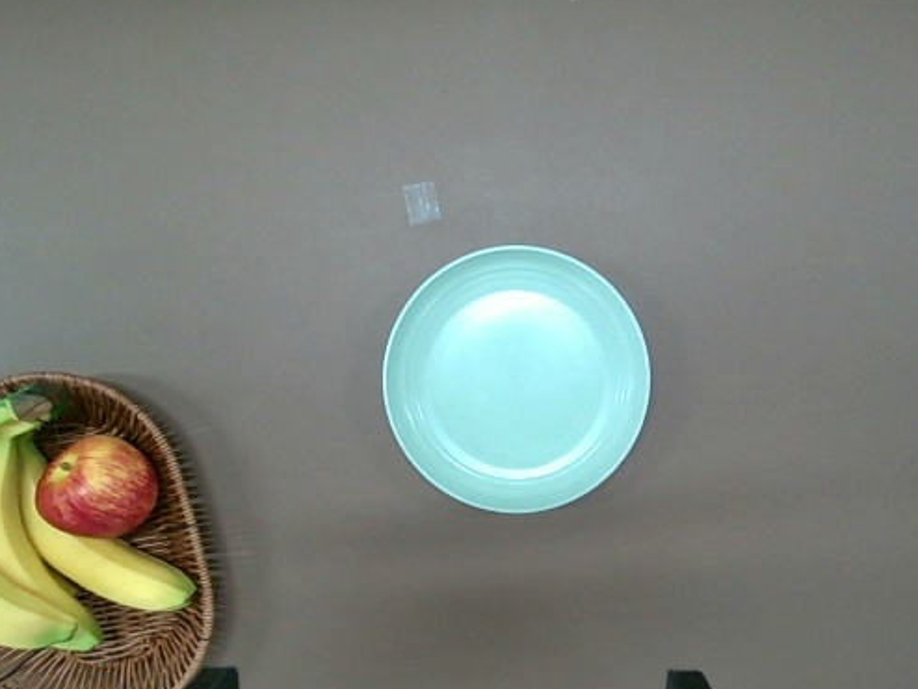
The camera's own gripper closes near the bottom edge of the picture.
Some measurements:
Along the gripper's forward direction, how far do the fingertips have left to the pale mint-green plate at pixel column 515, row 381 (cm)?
about 39.5 centimetres
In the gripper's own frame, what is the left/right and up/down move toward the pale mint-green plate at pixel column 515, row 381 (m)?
0.021 metres to the right, then 0.052 metres up
